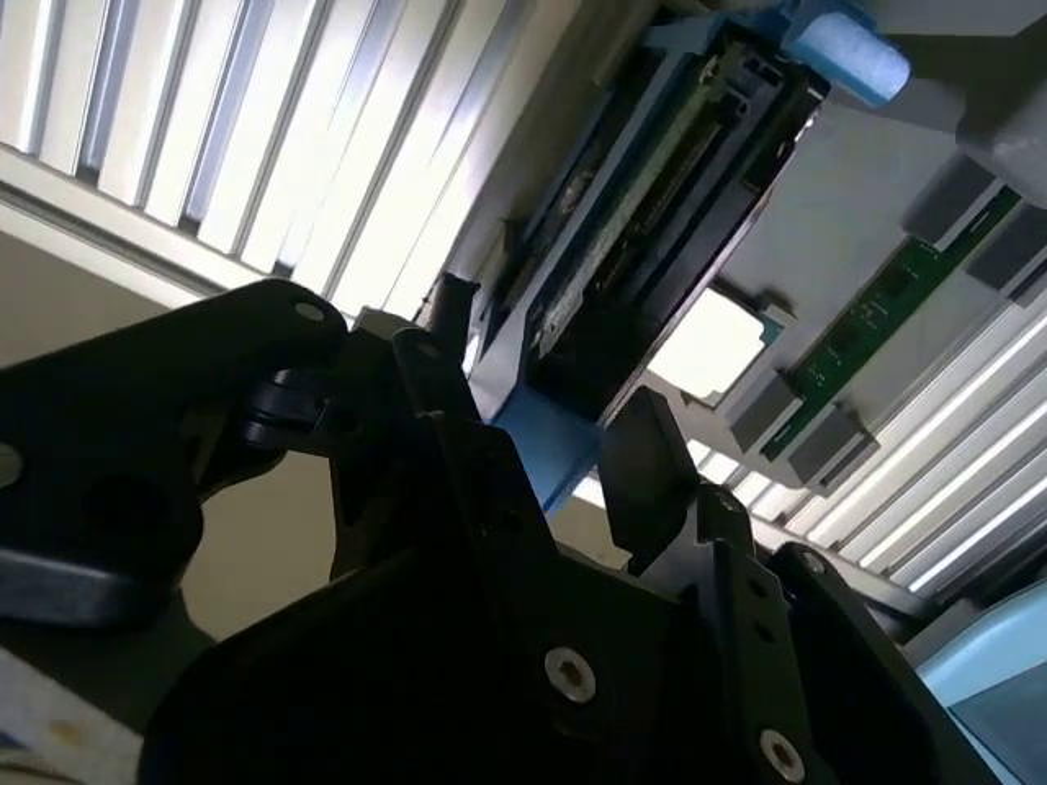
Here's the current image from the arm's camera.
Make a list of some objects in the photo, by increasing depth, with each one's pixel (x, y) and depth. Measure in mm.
- light blue plastic object: [838, 40]; 86 mm
- green circuit board: [916, 269]; 248 mm
- light blue plastic object: [1010, 638]; 333 mm

